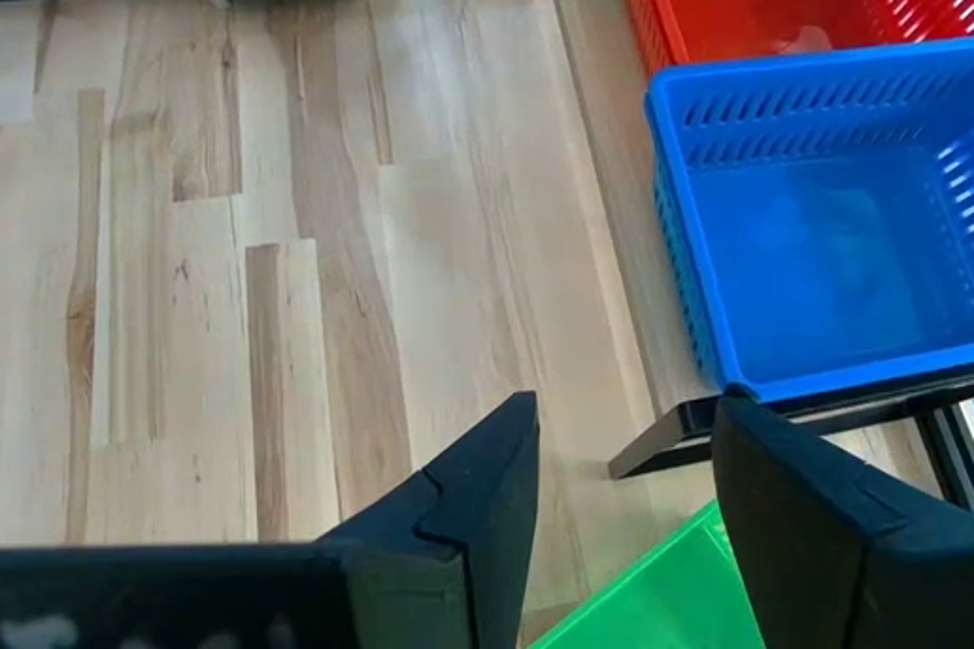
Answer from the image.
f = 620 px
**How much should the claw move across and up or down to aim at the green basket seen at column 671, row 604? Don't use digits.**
right by four centimetres / down by twenty-three centimetres

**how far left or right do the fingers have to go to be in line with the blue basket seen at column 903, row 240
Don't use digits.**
right by twenty centimetres

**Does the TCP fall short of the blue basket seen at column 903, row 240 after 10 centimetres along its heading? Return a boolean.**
true

